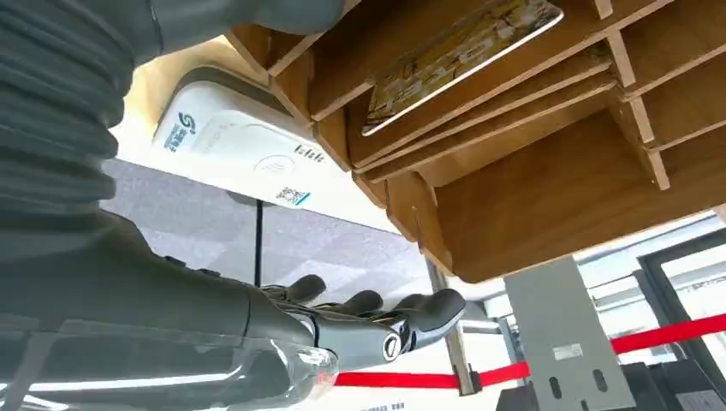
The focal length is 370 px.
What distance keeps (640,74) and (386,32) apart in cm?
8.6

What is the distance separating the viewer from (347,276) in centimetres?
257.2

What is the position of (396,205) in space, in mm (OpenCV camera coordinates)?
(16, -2, 177)

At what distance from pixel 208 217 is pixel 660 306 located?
3.13 meters

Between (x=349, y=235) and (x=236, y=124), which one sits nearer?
(x=236, y=124)

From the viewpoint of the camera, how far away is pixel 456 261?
0.636 ft

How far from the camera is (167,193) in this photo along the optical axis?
153.2 centimetres

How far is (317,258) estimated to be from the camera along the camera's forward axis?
2.23 meters

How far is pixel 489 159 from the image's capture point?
0.20 meters

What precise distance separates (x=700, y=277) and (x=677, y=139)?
372.1 centimetres

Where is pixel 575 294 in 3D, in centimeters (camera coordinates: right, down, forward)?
(55.3, 22.6, 96.1)

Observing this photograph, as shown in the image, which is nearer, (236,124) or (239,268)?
(236,124)

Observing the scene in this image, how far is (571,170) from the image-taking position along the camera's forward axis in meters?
0.17

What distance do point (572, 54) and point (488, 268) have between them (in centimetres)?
10.2

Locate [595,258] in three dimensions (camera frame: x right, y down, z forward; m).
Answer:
(1.859, 0.398, 2.955)

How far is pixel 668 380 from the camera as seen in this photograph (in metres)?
0.86

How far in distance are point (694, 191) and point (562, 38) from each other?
0.276 ft

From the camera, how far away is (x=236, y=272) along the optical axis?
2.25m

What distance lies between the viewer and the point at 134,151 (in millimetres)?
262

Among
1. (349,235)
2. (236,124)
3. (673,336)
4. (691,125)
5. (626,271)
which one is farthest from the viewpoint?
(626,271)

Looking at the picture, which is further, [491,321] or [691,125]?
[491,321]

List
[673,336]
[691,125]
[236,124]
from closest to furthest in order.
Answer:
[691,125]
[236,124]
[673,336]

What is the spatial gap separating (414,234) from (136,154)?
212mm
